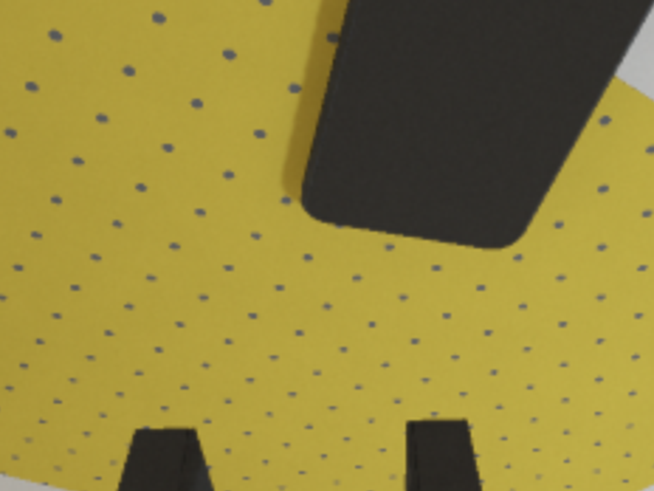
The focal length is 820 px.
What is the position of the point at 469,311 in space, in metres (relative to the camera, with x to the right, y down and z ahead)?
(0.051, 0.023, 0.289)

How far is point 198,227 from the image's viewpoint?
0.26 meters

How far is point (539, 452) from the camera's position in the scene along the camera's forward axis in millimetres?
366

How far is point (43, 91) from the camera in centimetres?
22.2

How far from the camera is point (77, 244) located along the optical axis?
0.27m

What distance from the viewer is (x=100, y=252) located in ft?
0.89

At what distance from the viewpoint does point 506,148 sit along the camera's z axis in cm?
21.9

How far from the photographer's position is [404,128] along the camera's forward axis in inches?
8.48

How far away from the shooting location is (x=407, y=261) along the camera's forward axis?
0.882ft

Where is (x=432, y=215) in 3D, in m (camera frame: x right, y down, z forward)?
(0.031, -0.009, 0.240)

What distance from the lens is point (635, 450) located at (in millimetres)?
363
